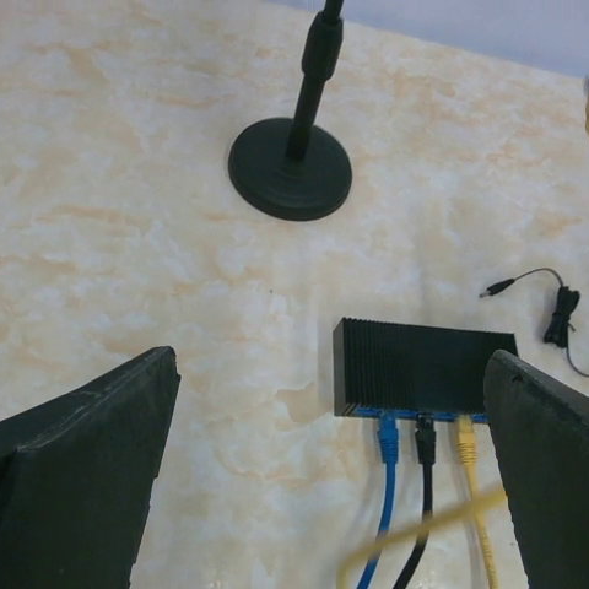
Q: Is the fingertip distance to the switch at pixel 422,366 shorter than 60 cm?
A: Yes.
